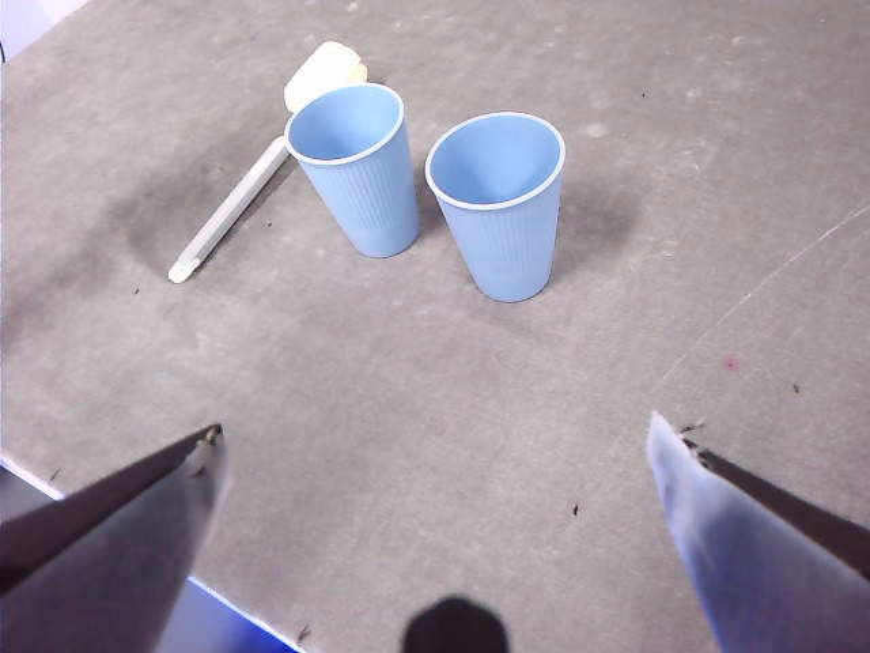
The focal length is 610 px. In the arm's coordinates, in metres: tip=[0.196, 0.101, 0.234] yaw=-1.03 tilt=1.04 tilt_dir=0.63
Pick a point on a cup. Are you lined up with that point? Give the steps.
Cup: at (494, 170)
Going straight down, the gripper lands at: (506, 652)
Offset right in the image ≈ 0.011 m
Offset up in the image ≈ 0.270 m
Image right, in the arm's axes = (cos(yaw), sin(yaw)) = (cos(-1.03), sin(-1.03)) = (0.515, -0.857)
Image up, in the arm's axes = (-sin(yaw), cos(yaw)) = (0.857, 0.515)
Move = offset right × image right + offset up × image up = 0.011 × (0.515, -0.857) + 0.270 × (0.857, 0.515) = (0.237, 0.130) m
Goal = tip + move = (0.196, 0.101) + (0.237, 0.130) = (0.433, 0.231) m
Distance to move = √(0.237² + 0.130²) = 0.270 m
Lined up (within 0.02 m)? 0.270 ≥ 0.02, so no
